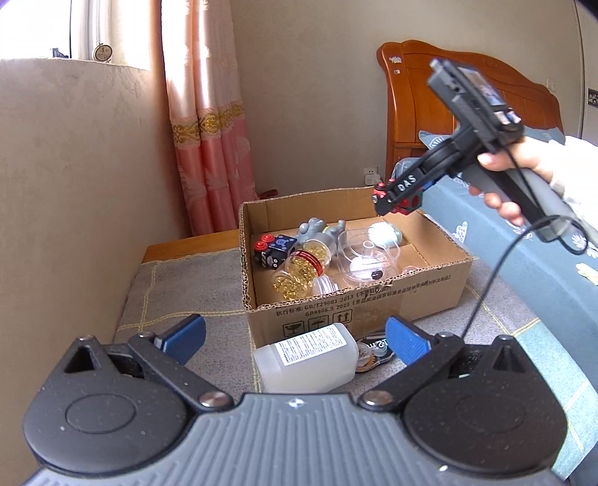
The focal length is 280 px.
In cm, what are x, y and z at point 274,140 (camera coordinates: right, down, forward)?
(-10.9, -54.9, 131.3)

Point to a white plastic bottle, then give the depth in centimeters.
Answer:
[305,357], 21.1 centimeters

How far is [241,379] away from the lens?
25.8 centimetres

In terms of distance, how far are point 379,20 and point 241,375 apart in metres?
1.594

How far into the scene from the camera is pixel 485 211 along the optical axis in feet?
2.534

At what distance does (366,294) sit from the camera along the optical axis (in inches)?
10.06

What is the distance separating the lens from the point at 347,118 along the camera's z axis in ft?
4.292

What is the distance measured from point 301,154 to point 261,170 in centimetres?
21.7

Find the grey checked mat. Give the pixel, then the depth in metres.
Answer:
[179,288], 0.372 metres

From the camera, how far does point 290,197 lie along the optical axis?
454mm

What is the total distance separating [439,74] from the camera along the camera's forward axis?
0.531 ft

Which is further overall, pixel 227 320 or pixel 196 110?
pixel 196 110

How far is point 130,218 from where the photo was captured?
0.419 meters

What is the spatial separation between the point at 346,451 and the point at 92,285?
0.354 metres

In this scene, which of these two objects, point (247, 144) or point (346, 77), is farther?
point (346, 77)

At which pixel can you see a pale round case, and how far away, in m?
[385, 234], 0.403 m

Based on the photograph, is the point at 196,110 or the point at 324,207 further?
the point at 196,110

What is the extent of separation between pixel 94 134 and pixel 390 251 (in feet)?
1.524

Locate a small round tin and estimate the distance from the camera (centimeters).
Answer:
[370,355], 26.3 centimeters

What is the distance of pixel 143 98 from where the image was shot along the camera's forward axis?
478mm

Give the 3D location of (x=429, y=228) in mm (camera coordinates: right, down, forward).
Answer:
(184, -30, 352)
